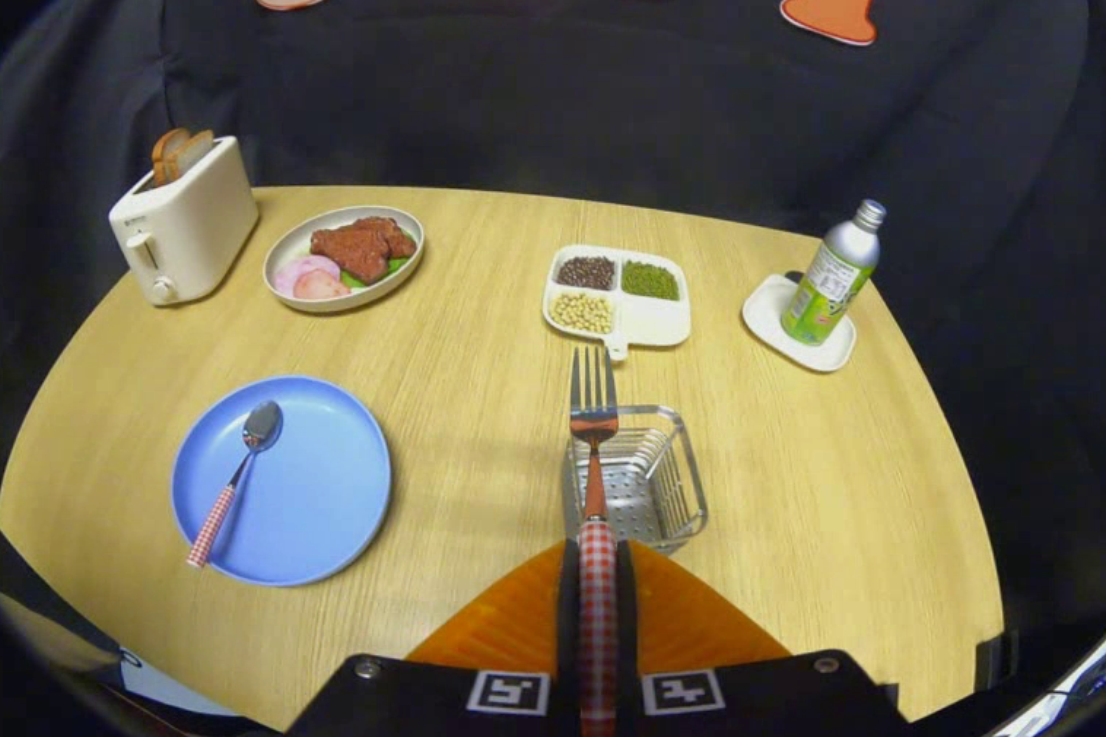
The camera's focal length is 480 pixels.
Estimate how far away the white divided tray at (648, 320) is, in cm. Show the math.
Actual size ~ 15.5 cm
Edge pixels: (544, 294), (688, 314)
Size in the image = sqrt((688 - 544)**2 + (314 - 294)**2) = 145 px
Distance from the camera = focal length * actual size / size in the image = 480 * 15.5 / 145 = 51.3 cm
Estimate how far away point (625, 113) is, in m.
0.64
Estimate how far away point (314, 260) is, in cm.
49.2
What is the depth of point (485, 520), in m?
0.33
